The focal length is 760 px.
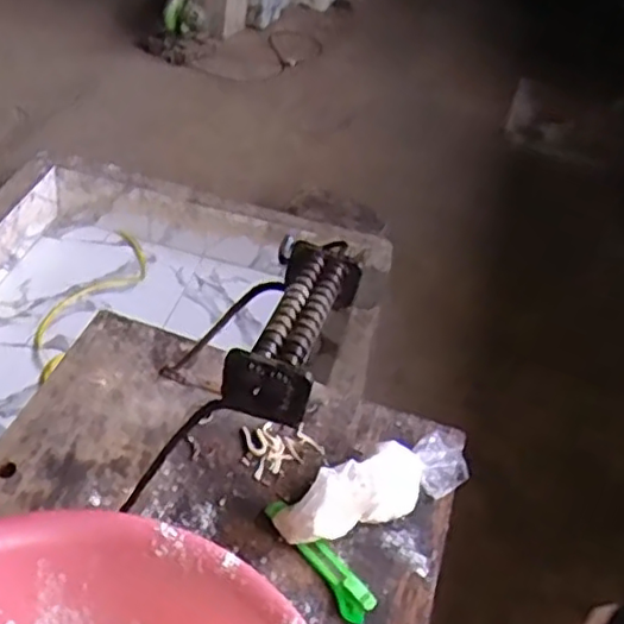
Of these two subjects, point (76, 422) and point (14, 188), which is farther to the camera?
point (14, 188)

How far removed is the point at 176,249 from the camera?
7.835 ft

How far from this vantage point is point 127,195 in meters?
2.312

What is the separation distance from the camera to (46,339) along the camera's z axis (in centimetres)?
204.7

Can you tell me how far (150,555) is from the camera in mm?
616

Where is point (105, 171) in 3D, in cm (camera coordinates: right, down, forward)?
(-62.1, -42.1, 228.5)

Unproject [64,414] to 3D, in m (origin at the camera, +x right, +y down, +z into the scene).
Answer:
(-0.270, 0.112, 0.826)

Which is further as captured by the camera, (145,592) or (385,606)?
(385,606)

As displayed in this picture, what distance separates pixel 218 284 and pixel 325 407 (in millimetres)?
1453

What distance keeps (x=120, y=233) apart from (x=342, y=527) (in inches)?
72.34

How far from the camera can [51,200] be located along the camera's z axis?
2330mm

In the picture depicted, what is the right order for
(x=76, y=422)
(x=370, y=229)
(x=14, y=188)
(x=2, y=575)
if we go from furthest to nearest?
(x=370, y=229), (x=14, y=188), (x=76, y=422), (x=2, y=575)

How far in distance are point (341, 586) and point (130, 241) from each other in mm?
1847

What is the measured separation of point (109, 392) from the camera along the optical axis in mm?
860

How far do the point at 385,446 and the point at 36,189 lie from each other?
177.6 centimetres

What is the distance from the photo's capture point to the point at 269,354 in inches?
23.50

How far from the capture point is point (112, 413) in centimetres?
84.1

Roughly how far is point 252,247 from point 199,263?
0.574 feet

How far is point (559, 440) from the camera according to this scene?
72.87 inches

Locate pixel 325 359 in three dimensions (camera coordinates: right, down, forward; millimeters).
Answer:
(36, 130, 2088)

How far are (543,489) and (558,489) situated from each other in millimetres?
32

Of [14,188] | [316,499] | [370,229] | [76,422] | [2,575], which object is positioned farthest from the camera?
[370,229]
